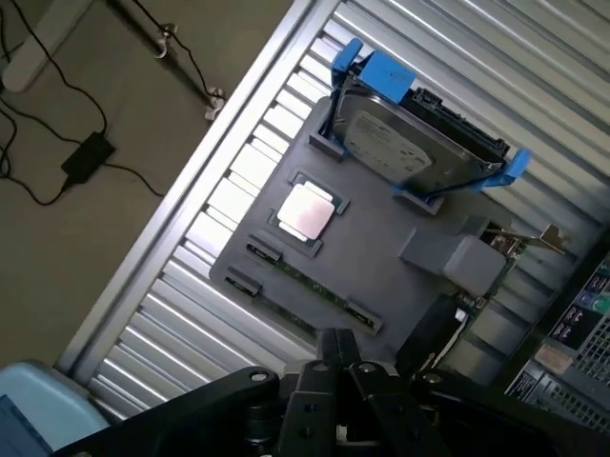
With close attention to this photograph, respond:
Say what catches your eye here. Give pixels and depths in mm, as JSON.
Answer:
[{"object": "power brick", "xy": [86, 158], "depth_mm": 1181}, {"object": "silver hard drive", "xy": [419, 132], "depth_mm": 209}, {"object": "grey holder tray", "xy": [381, 238], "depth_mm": 353}, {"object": "ram", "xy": [309, 283], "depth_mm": 350}, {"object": "square silver processor chip", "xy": [305, 210], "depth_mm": 339}]

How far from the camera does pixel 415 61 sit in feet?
1.168

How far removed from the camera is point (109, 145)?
46.40 inches

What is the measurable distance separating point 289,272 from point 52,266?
118.7 cm

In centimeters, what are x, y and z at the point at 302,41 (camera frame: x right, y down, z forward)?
(-0.2, -18.3, 35.6)

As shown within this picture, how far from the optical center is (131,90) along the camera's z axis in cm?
118.1

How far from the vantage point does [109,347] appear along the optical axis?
36.9 cm

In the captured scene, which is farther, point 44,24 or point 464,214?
point 44,24

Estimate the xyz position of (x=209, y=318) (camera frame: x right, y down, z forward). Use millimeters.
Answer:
(-93, 84, 367)

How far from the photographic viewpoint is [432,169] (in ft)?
0.828

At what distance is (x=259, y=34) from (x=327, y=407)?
1.286 meters

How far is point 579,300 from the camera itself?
33.6cm

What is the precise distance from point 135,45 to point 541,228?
4.150ft

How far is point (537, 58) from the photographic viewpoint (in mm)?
353

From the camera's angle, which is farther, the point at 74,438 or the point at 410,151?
the point at 74,438

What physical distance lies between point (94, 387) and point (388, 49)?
1.440 feet

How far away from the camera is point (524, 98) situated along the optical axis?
35.5 centimetres

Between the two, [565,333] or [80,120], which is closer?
[565,333]
